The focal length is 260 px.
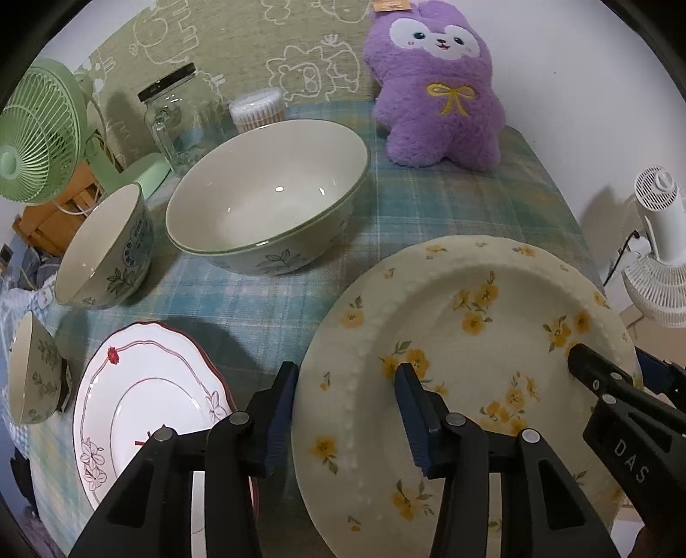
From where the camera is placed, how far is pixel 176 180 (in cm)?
27.1

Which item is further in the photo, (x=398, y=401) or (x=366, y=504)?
(x=398, y=401)

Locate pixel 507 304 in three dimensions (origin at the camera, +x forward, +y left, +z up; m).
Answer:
(0.136, -0.097, -0.003)

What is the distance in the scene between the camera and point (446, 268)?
13.5 centimetres

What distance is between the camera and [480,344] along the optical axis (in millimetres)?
134

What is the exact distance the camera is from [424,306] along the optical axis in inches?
5.30

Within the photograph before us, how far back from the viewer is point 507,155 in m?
0.23

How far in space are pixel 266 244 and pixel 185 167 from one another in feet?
0.83

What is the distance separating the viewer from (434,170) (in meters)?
0.22

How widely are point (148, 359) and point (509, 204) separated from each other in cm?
31.3

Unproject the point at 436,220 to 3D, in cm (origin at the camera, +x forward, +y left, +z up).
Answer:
(19.0, -7.1, 6.1)

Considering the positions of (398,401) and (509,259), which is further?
(509,259)

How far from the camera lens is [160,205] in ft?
0.82

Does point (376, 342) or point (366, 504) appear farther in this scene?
point (376, 342)

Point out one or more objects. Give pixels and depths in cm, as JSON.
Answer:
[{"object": "purple plush toy", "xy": [432, 81], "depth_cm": 16.0}, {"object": "table", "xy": [429, 205], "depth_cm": 19.8}, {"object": "yellow-flowered plate", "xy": [462, 343], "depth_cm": 13.6}, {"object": "red-trimmed plate", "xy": [146, 404], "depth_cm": 13.6}]

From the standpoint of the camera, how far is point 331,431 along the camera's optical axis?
0.323 ft

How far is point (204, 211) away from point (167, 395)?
126 mm

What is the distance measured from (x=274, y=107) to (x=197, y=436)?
26.7cm
